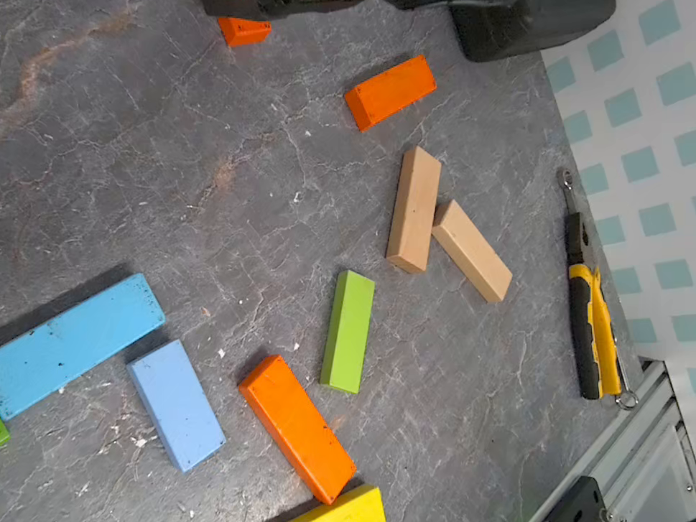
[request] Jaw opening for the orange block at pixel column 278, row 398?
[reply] 3.2 cm
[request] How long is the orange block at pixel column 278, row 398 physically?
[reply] 9.2 cm
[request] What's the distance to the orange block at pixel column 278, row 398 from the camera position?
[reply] 28.5 cm
